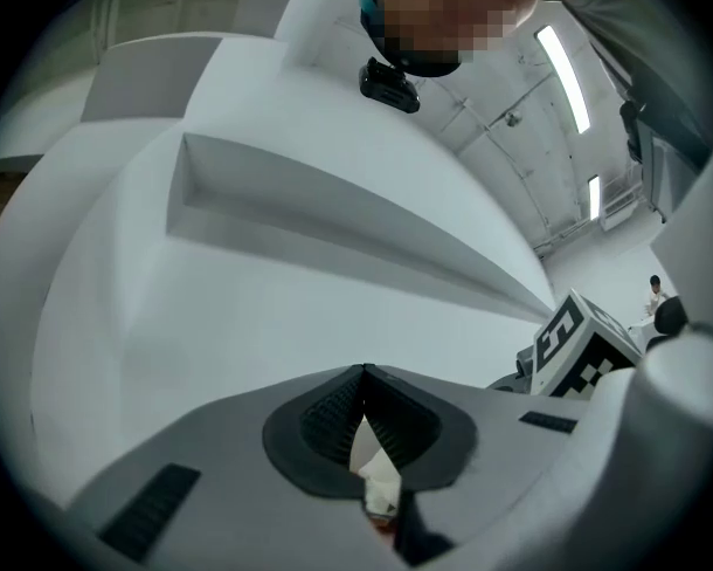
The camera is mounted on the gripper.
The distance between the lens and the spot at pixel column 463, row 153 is 146.0 centimetres.
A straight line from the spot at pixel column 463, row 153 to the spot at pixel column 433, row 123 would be 50.0 centimetres long.
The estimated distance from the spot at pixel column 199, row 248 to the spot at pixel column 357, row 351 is 41.2 centimetres.
